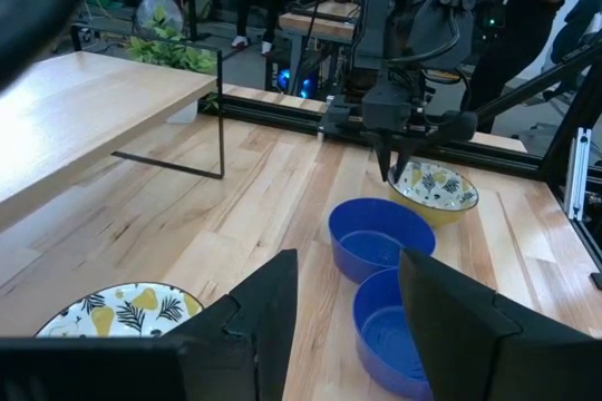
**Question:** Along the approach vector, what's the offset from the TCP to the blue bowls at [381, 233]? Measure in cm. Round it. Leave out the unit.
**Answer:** 32

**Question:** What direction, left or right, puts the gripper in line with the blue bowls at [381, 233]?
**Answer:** right

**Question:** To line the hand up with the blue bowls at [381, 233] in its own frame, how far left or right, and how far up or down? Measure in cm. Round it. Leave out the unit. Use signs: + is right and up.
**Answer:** 7, -14

